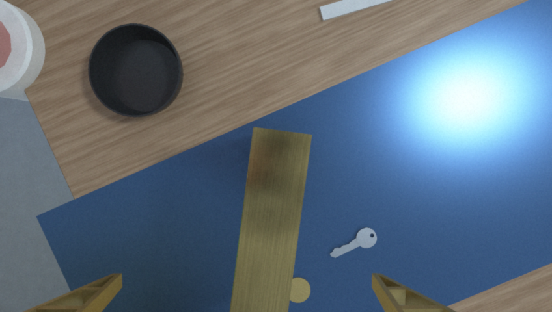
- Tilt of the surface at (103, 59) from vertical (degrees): 15
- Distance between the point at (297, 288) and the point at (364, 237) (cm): 8.2
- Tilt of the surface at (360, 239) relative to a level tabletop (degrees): 1
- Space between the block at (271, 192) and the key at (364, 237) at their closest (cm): 4.5
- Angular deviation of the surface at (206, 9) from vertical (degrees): 90
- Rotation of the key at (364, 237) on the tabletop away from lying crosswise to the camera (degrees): 35
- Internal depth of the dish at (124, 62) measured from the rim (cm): 2.6
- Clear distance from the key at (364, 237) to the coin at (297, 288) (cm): 3.4
